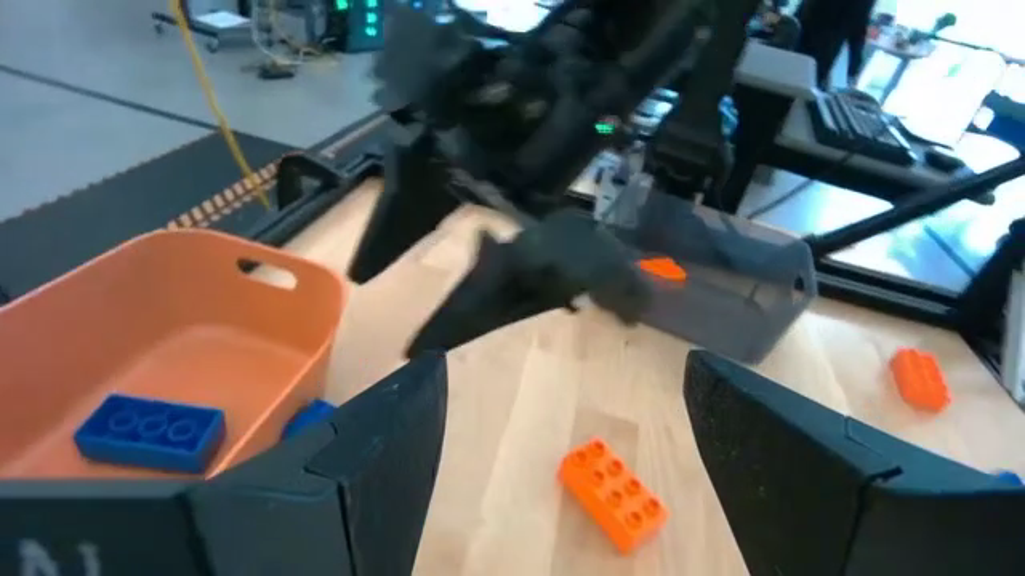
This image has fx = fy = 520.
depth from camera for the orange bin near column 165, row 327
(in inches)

It's roughly 14.1 inches from the lens.

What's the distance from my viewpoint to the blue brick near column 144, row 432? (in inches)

It's roughly 11.2 inches from the lens.

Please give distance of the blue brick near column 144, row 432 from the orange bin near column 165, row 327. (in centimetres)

I'd say 9.9 centimetres.

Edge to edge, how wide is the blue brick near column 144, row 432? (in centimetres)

Approximately 3.7 centimetres.

